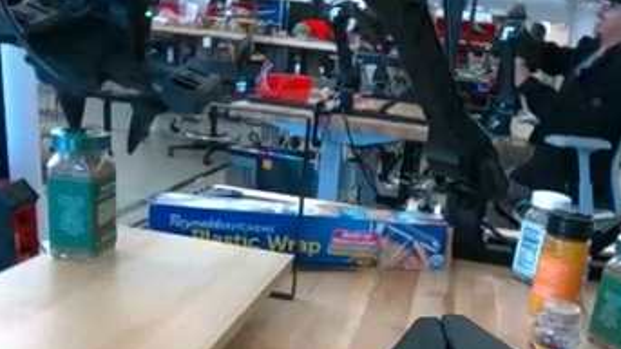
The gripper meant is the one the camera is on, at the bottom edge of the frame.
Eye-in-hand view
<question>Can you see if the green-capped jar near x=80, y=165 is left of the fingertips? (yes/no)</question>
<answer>Yes</answer>
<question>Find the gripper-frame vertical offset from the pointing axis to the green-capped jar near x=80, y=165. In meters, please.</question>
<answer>Down 0.047 meters.</answer>
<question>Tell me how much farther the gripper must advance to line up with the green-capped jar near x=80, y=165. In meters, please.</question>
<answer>0.360 meters.</answer>
